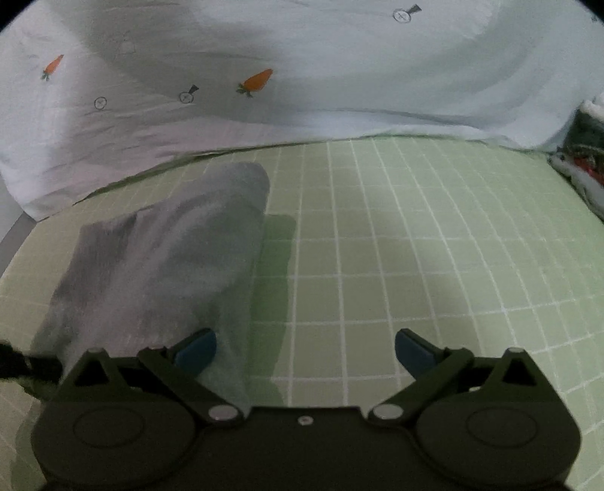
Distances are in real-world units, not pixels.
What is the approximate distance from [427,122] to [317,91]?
0.664ft

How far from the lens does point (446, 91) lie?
368 mm

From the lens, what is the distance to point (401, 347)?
0.371 feet

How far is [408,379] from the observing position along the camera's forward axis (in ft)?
0.564

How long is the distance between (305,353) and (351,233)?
130mm

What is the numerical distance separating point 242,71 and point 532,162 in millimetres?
564

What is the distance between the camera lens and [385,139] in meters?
0.421

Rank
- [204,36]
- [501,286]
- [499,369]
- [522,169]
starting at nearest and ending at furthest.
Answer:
[499,369] < [501,286] < [204,36] < [522,169]

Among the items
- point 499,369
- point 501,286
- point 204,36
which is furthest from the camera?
point 204,36

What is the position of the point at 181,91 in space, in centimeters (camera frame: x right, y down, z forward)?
(-20.9, -28.4, 36.7)

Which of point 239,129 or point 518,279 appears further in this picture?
point 239,129

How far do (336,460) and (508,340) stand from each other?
213mm

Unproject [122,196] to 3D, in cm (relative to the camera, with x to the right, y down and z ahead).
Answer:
(-29.0, -10.4, 35.9)

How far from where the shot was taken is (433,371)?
71 mm

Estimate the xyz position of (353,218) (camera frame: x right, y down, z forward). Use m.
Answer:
(0.048, -0.046, 0.285)

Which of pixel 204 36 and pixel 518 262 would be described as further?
pixel 204 36

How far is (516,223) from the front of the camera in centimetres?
27.3

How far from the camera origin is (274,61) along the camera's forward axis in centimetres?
34.4

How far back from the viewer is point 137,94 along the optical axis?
354 millimetres

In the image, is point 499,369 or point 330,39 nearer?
point 499,369

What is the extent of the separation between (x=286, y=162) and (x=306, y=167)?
0.107ft

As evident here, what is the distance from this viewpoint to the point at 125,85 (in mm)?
336

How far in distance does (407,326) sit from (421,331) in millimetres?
11
